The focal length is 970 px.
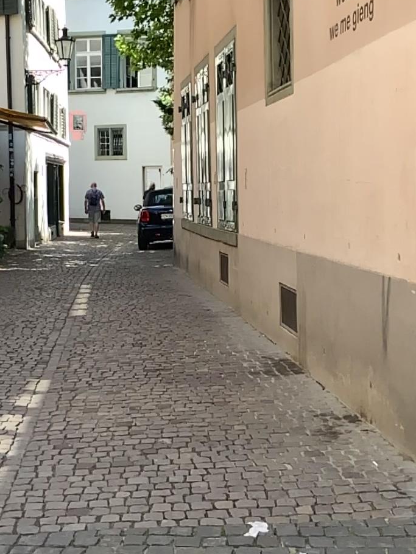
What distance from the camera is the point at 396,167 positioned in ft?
16.3

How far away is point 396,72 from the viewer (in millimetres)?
4895

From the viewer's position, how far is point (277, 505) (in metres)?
4.42

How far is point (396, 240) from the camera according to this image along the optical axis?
5005mm

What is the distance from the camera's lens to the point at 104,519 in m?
4.26

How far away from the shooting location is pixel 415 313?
4.81 meters

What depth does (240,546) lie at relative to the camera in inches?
155
